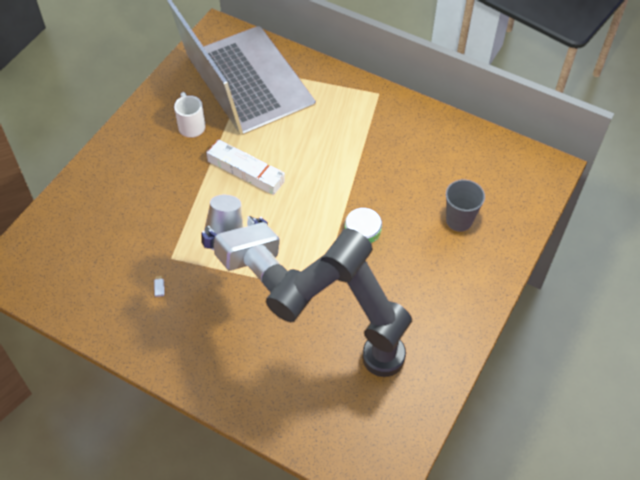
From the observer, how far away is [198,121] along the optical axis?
222.4 cm

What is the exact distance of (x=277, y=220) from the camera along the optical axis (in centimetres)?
211.6

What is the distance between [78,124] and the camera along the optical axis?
3.188m

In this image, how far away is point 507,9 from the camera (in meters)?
2.867

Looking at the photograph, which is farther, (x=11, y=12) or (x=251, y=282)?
(x=11, y=12)

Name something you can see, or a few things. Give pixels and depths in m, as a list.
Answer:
- cup (464, 200): 2.106 m
- box (246, 167): 2.157 m

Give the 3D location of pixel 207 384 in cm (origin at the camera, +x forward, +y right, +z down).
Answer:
(188.3, -23.6, 30.3)

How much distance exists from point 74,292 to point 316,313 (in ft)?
1.780

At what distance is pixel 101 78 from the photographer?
331.3 centimetres

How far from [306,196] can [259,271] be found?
44.7cm

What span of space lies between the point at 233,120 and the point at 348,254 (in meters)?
0.723

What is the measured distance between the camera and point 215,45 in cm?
241.9

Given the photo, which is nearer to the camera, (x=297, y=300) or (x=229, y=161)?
(x=297, y=300)

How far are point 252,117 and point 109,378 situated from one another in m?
0.923

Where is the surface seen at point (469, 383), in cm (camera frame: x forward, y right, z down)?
(188.8, 31.4, 30.2)

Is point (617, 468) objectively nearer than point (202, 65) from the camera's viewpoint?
No

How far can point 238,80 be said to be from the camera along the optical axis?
2.348 m

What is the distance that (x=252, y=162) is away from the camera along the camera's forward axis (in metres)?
2.165
